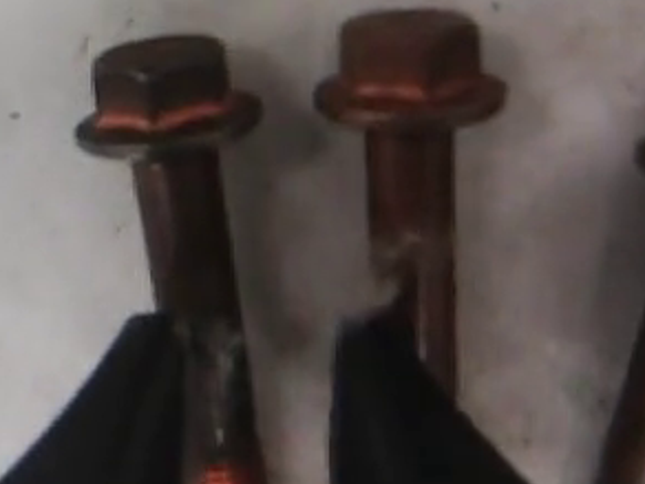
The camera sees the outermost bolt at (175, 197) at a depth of 12 centimeters.
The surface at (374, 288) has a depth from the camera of 13 centimeters.
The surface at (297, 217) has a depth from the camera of 13 centimeters.
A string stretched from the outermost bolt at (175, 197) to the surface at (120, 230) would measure 2 centimeters.
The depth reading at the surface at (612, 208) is 13 centimeters.
